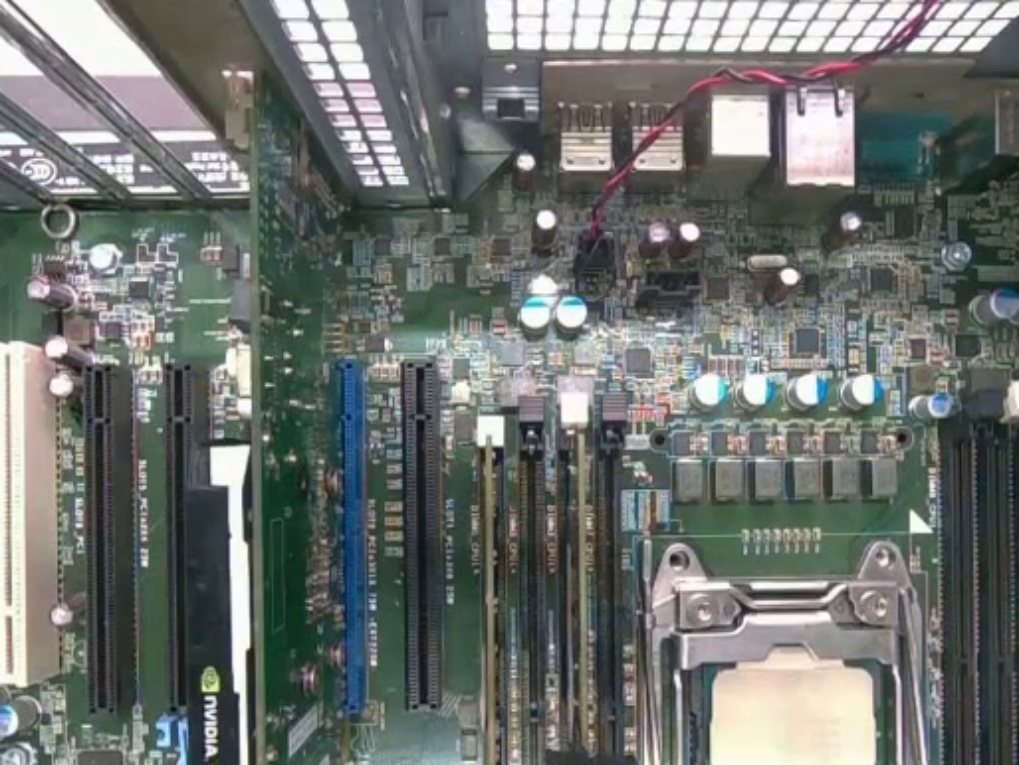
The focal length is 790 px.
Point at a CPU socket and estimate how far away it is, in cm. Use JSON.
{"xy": [784, 728], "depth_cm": 20.4}
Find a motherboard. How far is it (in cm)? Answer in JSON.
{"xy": [712, 490], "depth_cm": 20.9}
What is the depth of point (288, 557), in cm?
15.2
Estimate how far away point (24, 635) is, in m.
0.192
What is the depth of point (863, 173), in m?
0.211
